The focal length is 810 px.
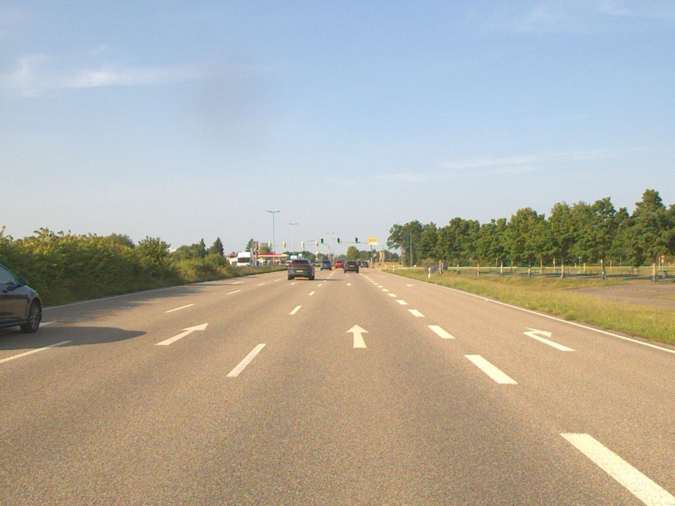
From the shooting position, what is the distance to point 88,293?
96.3ft

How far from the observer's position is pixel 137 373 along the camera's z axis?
10.9 m

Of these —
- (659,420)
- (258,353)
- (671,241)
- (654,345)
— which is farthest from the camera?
(671,241)

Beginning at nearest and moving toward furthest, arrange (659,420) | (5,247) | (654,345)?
(659,420) < (654,345) < (5,247)

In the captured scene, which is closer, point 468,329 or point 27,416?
point 27,416

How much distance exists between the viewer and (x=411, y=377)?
10641 mm

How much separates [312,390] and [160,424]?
7.67 feet

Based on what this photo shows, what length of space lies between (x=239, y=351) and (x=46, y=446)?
22.8ft

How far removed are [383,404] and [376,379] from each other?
1.88m

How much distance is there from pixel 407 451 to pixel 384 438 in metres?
0.48

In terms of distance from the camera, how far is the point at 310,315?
22105 millimetres

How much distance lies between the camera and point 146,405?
8452 millimetres

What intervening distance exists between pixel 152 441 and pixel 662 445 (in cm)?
435

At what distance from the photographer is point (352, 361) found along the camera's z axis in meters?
12.3

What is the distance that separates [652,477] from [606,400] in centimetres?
332

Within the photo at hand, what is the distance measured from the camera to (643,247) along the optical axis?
72909 mm

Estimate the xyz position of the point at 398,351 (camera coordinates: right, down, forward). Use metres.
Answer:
(1.03, 1.59, 13.69)

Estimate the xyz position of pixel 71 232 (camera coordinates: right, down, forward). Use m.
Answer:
(-10.55, -0.78, 32.32)

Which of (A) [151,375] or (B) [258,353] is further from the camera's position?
(B) [258,353]

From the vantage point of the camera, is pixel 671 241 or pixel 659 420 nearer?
pixel 659 420

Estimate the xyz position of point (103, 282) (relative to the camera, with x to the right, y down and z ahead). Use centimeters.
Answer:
(-895, 108, 3111)

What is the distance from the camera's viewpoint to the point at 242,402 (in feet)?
28.5

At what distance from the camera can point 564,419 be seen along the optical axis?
7778mm
